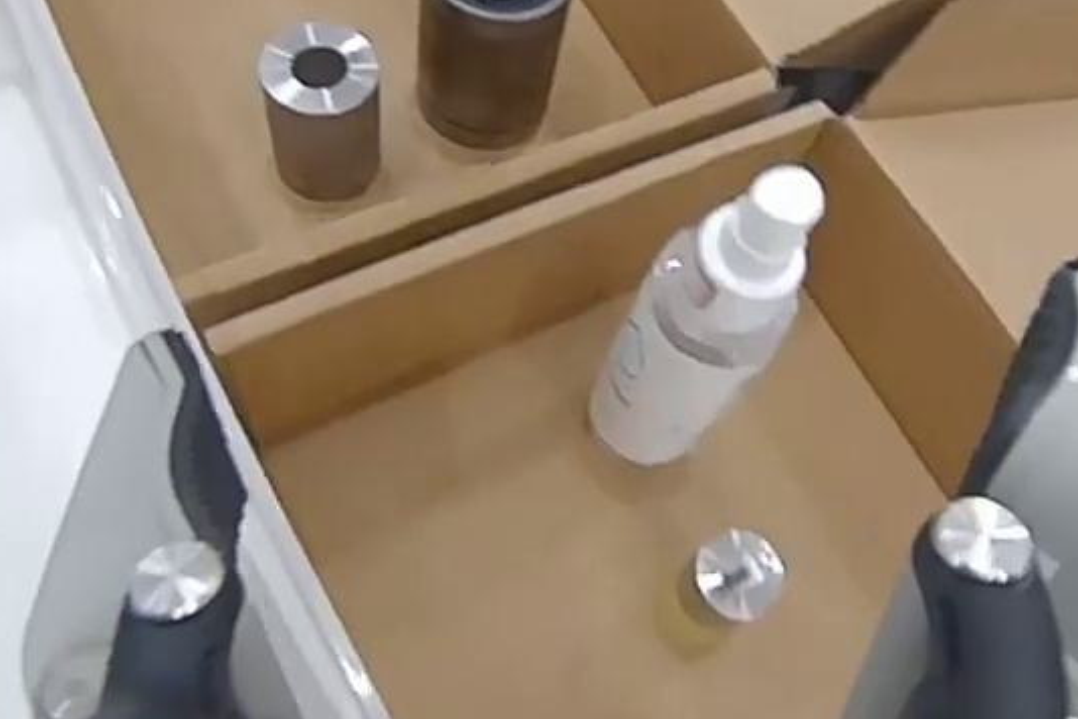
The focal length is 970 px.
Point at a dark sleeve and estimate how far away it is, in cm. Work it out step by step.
Location: (491, 29)
Edge pixels: (418, 26), (563, 33)
Apparent size = √((563 − 418)² + (33 − 26)²) = 145 px
Actual size ≈ 4.9 cm
Distance from the camera = focal length × actual size / apparent size = 970 × 4.9 / 145 = 32.8 cm
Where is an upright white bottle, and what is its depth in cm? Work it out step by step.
Location: (699, 334)
Edge pixels: (646, 272), (776, 350)
Apparent size = √((776 − 646)² + (350 − 272)²) = 152 px
Actual size ≈ 3.9 cm
Distance from the camera = focal length × actual size / apparent size = 970 × 3.9 / 152 = 24.9 cm
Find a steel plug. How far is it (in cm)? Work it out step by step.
Location: (324, 110)
Edge pixels: (318, 23), (318, 200)
Apparent size = 200 − 23 = 177 px
Actual size ≈ 6.1 cm
Distance from the camera = focal length × actual size / apparent size = 970 × 6.1 / 177 = 33.4 cm
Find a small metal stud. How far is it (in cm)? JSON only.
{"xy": [739, 574], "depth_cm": 26.7}
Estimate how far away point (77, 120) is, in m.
0.242
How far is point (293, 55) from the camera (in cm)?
31.1
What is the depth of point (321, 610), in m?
0.201
